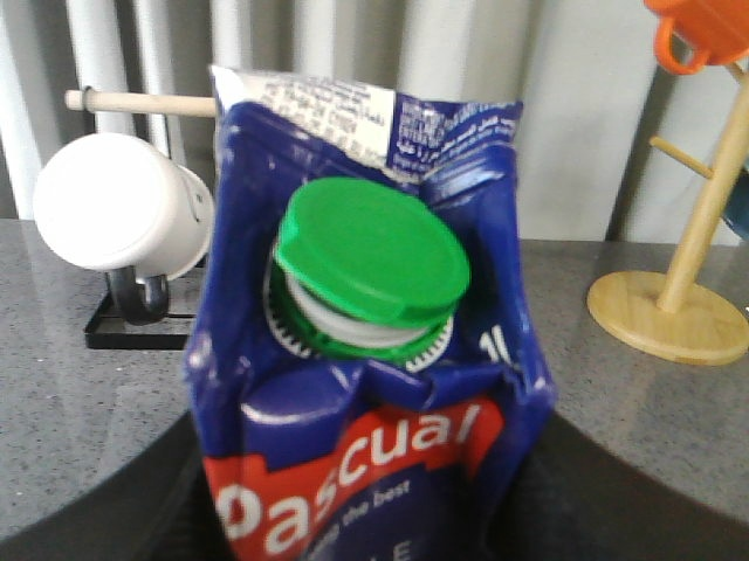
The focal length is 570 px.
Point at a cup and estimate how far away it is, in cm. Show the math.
Position in the image: (121, 210)
Opposite edges: (58, 150), (186, 271)
Span in the image = √((186 - 58)² + (271 - 150)²) = 176 px
Physical span ≈ 11.2 cm
Depth = focal length · physical span / span in the image = 570 · 11.2 / 176 = 36.3 cm
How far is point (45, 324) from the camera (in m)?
0.454
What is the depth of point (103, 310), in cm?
45.9
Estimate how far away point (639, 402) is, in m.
0.423
